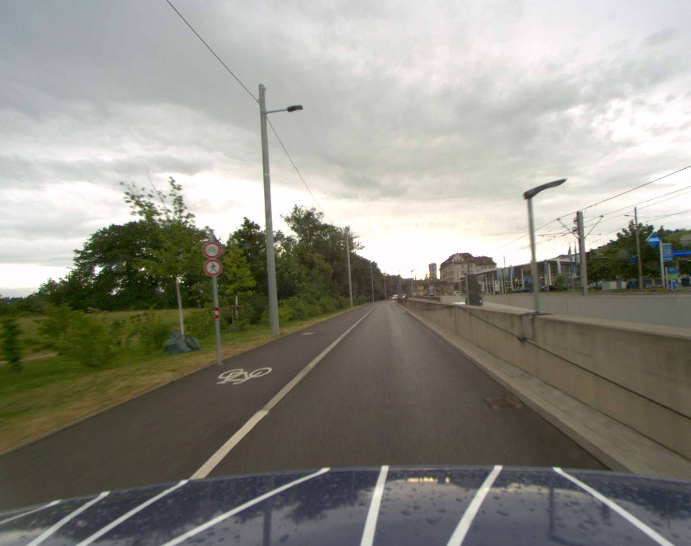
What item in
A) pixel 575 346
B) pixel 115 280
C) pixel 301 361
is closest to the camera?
pixel 575 346

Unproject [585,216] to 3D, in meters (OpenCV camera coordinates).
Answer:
(19.31, -4.60, 25.11)

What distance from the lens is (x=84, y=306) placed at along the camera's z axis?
77.5m

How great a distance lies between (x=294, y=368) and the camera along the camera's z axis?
26.2 ft

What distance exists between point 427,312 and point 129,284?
86.3 meters

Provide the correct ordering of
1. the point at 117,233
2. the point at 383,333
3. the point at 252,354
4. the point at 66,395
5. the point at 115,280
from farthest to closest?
the point at 117,233
the point at 115,280
the point at 383,333
the point at 252,354
the point at 66,395

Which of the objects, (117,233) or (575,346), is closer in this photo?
(575,346)

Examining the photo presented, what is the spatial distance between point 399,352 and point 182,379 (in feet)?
18.1

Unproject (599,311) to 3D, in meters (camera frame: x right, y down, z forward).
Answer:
(13.94, 2.07, 16.67)

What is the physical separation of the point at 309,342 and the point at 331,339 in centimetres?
107

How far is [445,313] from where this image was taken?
502 inches

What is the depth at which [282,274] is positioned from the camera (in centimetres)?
3066

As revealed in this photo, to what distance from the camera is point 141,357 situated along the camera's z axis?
12.2 m

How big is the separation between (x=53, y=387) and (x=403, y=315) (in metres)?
23.7

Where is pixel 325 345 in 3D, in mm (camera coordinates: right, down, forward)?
(-628, 2487, 11468)

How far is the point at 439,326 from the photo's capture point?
47.4 feet

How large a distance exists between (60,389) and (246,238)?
20.3 metres

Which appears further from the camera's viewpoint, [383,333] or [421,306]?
[421,306]

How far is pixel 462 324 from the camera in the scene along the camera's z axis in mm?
9759

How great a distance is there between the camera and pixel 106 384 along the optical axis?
25.2 ft

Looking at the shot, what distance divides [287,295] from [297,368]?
76.5 feet

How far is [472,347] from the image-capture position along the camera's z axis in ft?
29.0
